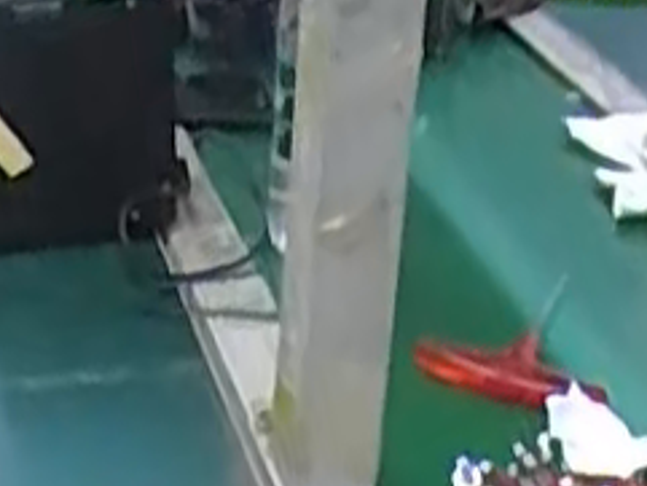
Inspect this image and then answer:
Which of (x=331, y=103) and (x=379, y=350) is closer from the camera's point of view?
(x=331, y=103)

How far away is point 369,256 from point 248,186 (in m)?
0.286

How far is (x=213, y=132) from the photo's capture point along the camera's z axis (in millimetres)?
921

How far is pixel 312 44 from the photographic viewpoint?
550mm

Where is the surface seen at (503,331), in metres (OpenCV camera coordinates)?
(0.088, 0.044, 0.761)

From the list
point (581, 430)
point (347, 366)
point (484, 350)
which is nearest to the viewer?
point (347, 366)

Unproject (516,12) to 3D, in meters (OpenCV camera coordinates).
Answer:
(0.148, -0.177, 1.197)

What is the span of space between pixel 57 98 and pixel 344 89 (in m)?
0.323

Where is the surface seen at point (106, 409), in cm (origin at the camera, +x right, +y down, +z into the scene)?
(-10.0, 7.7, 70.1)

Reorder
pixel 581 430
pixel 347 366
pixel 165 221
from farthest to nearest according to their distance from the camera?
pixel 165 221, pixel 581 430, pixel 347 366

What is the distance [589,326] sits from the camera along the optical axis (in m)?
0.808

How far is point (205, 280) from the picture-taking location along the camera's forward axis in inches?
31.09

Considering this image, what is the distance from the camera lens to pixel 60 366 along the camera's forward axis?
0.711m

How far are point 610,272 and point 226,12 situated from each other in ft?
1.100

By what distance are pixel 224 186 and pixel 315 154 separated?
1.045ft

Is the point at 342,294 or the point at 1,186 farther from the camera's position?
the point at 1,186

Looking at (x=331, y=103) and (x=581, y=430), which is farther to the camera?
(x=581, y=430)

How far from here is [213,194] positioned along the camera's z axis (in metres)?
0.872

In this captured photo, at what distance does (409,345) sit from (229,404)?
0.096 m

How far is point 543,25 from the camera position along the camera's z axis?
120.6 cm

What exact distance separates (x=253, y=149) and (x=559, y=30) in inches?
14.86

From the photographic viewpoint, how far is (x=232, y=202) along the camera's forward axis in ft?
2.803

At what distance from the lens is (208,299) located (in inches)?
30.56
